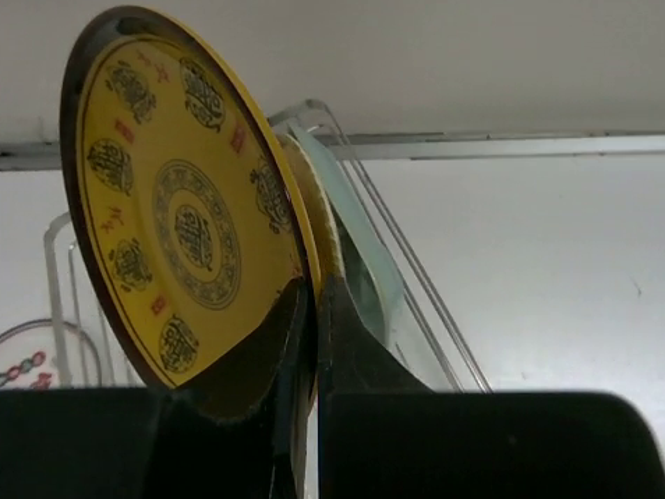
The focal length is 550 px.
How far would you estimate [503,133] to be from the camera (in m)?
0.614

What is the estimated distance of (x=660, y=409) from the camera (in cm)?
44.4

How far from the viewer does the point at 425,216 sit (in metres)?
0.576

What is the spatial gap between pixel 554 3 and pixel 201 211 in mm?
412

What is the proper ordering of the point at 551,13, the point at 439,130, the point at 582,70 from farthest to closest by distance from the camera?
the point at 439,130
the point at 582,70
the point at 551,13

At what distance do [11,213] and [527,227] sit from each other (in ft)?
2.061

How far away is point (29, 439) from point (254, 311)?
156 millimetres

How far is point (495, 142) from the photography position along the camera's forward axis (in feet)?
1.986

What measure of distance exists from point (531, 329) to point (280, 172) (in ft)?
1.357

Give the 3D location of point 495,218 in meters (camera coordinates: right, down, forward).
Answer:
(0.166, -0.032, 0.558)

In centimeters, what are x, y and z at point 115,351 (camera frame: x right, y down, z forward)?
(-22.4, 10.5, 57.5)

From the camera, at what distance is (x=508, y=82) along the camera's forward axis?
21.71 inches

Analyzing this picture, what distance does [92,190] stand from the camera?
0.728 feet

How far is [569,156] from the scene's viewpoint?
575 mm

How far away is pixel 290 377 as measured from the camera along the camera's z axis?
0.279 feet

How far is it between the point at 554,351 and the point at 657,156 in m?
0.239

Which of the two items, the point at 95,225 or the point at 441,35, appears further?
the point at 441,35

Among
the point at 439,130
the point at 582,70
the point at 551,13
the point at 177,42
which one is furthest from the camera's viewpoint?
the point at 439,130

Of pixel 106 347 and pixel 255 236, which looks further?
pixel 106 347

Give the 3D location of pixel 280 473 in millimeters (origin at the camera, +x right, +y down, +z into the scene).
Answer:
(-6, 25, 64)

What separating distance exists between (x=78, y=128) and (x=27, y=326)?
0.484 meters

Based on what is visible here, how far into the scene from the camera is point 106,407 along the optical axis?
34 mm

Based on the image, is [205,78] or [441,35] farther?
[441,35]
